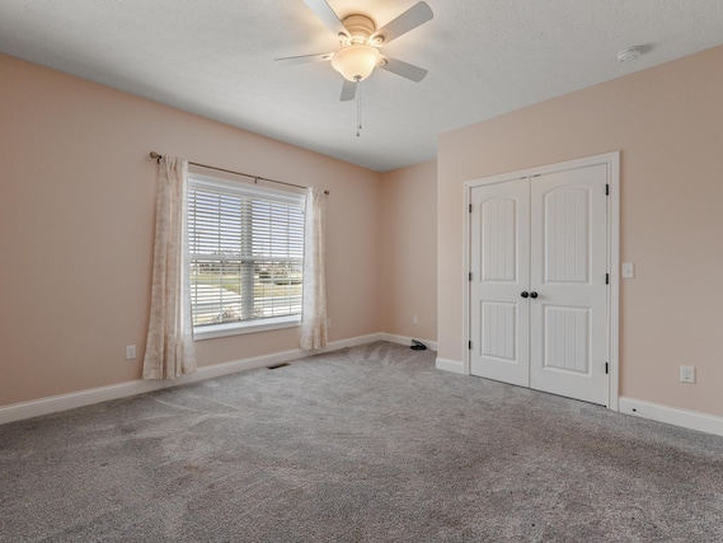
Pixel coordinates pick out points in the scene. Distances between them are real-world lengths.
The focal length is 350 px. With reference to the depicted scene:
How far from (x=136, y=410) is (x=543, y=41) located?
421 centimetres

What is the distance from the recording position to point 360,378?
3781mm

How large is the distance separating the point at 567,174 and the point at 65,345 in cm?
463

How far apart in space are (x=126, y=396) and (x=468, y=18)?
13.3ft

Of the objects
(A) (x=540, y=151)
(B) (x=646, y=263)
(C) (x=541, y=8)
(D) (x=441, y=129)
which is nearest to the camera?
(C) (x=541, y=8)

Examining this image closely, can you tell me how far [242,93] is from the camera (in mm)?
3227

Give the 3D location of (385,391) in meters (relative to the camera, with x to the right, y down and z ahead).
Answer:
(0.23, 1.15, 3.39)

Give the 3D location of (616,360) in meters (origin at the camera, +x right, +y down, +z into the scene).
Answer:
(2.14, 0.75, 2.96)

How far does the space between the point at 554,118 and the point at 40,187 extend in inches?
177

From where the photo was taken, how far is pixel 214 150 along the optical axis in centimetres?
385

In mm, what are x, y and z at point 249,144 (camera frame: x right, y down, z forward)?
(-1327, -1507, 4161)

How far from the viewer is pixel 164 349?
3.39m

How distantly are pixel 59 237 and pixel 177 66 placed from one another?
66.8 inches

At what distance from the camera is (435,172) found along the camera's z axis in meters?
5.14

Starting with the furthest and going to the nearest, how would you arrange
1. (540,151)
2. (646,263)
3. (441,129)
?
(441,129), (540,151), (646,263)

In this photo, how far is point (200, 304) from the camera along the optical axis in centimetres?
383

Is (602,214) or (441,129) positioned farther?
(441,129)

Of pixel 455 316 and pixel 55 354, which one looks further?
pixel 455 316

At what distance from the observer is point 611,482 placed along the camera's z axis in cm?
194

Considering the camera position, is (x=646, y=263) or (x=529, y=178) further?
(x=529, y=178)

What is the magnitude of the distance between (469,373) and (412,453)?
1889 mm

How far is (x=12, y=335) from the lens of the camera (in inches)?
105

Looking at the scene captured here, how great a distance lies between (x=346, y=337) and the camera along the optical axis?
527 centimetres
